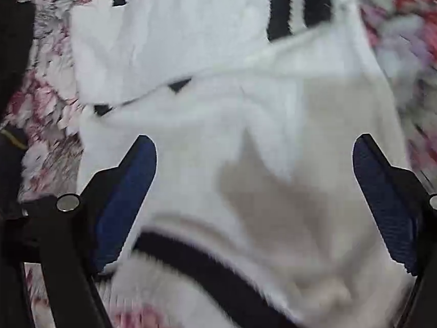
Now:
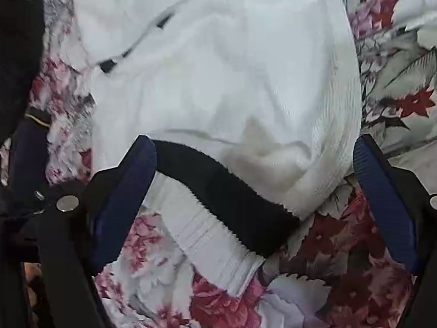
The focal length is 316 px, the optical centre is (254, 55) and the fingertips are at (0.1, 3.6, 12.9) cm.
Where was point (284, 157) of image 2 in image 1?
[324, 288]
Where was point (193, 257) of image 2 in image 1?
out of view
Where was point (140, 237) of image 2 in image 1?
out of view
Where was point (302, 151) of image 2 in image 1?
[346, 288]
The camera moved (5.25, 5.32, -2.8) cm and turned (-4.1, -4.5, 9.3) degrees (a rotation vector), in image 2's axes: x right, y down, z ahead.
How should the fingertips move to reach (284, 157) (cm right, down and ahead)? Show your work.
In image 1: (324, 288)
Lens distortion: too large to triangulate
Depth by eye: about 17.5 cm
Right of the camera: about 1.7 cm
Down from the camera: about 5.8 cm
Offset = (right, down, depth) - fingertips = (1.7, 5.8, 17.5) - (0.1, 3.6, 12.9) = (1.6, 2.2, 4.6) cm
If I closed now, would that point be between the fingertips? no
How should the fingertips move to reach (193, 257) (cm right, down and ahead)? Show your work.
In image 1: out of view, so can't triangulate
Depth by eye: about 16.2 cm
Right of the camera: about -3.8 cm
Down from the camera: about 12.3 cm
Offset = (right, down, depth) - fingertips = (-3.8, 12.3, 16.2) - (0.1, 3.6, 12.9) = (-3.9, 8.7, 3.3) cm
If I closed now, would that point be between the fingertips? no
